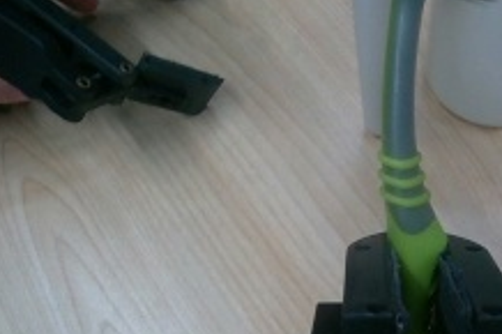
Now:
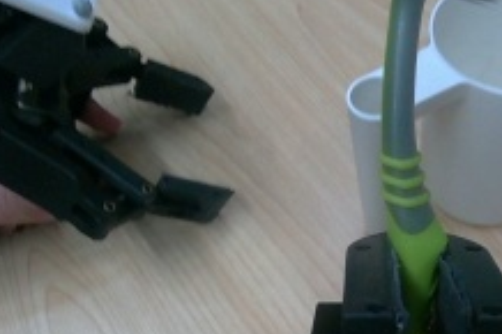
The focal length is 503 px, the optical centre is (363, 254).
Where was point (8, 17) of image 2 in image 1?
moved
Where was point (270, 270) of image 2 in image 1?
[262, 167]
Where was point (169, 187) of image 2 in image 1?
[151, 68]
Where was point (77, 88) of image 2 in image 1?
out of view
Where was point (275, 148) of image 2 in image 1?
[268, 37]
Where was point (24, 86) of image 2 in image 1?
out of view
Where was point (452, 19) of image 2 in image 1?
out of view
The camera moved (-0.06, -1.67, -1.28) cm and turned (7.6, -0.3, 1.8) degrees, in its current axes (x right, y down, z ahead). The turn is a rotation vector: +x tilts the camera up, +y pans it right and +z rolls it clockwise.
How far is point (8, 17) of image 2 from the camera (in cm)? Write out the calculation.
Same point in image 1: it moved, so can't triangulate
Depth by eye ≈ 18.4 cm
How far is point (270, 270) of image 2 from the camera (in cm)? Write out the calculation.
Same point in image 1: (262, 167)
Lens distortion: small
Corrected for the turn = (262, 167) rotated by (-7.6, 0.3, -1.8) degrees = (264, 238)
Shift in y = 238 - 270 = -32 px
Pixels from centre = 238 - 254 = -16 px
Depth = (focal length × move down - pixels from centre × move ahead) / shift = (503 × (-1.67) - (-16) × (-1.28)) / (-32) = (-840.01 - 20.48) / (-32) = -860.49 / (-32) = 26.9 cm
